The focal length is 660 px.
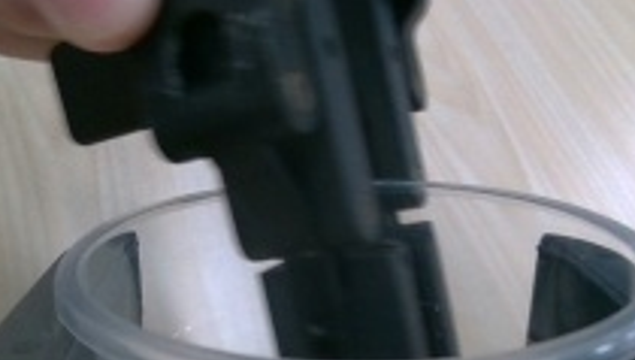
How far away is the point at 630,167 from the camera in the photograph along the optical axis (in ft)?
1.044

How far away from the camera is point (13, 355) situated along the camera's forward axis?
6.8 centimetres

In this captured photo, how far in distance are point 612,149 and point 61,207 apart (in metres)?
0.251

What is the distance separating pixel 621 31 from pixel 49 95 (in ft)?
1.062

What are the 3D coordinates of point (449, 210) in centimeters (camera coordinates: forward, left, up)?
(12.4, -2.4, -0.6)

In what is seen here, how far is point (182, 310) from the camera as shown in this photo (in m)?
0.116

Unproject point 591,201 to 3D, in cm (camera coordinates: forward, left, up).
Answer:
(29.5, -11.9, -1.0)

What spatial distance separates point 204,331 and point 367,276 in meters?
0.040

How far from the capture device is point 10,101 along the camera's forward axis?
0.236 m

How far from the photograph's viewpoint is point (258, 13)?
0.091m

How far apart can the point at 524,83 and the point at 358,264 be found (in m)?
0.262

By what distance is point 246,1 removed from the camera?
0.092 metres

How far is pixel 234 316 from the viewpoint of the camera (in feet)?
0.419

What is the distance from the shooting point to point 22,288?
191 millimetres

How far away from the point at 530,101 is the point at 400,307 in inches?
10.47

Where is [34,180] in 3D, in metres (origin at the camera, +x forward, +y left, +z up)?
(0.218, 0.096, 0.000)

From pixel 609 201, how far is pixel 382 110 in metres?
0.205

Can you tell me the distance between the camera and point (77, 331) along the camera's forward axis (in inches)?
2.68
